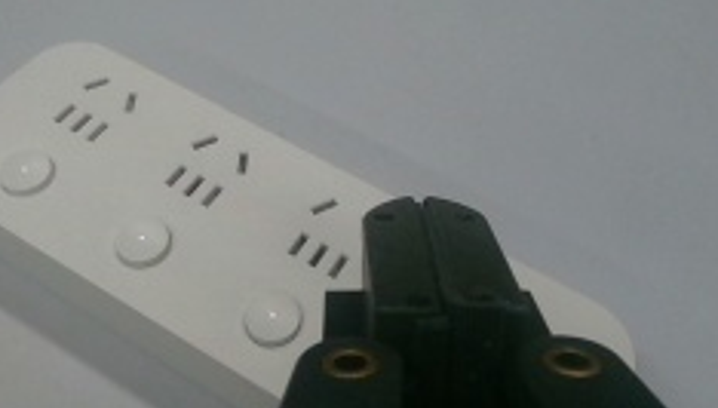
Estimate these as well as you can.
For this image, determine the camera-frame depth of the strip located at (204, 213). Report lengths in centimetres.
18.4

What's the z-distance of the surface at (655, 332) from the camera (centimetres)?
21.4

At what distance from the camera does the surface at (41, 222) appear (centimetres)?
17.8

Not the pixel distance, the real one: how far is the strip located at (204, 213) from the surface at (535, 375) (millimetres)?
130

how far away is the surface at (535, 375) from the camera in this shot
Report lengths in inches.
2.8

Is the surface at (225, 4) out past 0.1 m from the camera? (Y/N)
Y

